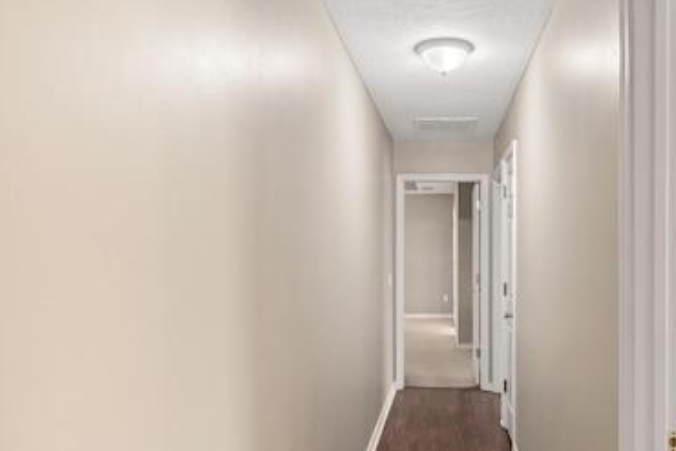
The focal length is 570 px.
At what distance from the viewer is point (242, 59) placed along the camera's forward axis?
1.52 meters

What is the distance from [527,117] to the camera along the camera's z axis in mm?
3201

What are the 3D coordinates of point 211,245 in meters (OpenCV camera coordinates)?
(-0.27, 0.05, 1.32)

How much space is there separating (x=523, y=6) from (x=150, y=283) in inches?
81.0

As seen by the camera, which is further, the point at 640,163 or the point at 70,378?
the point at 640,163

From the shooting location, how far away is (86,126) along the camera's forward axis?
89 cm

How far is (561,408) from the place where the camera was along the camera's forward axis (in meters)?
2.20

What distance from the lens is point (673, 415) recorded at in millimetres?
1336

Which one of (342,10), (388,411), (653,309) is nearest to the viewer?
(653,309)

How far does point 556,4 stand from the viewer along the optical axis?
2.32 m

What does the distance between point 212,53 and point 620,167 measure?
106cm

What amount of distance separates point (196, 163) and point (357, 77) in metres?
2.35

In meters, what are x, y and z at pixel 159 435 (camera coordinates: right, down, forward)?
(-0.32, 0.39, 1.09)

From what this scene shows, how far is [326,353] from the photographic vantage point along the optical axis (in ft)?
8.19

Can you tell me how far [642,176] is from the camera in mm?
1352

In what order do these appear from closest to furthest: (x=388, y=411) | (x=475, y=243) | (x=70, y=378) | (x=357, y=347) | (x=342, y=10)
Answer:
(x=70, y=378), (x=342, y=10), (x=357, y=347), (x=388, y=411), (x=475, y=243)

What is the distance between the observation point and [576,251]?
6.40 feet

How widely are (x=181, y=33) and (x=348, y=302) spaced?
2.08 m

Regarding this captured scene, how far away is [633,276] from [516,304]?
7.57ft

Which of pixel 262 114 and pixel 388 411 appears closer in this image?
pixel 262 114

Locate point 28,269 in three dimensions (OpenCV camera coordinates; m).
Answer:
(-0.38, 0.06, 0.78)

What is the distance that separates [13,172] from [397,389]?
5.04 meters

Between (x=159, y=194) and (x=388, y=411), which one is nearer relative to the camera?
(x=159, y=194)
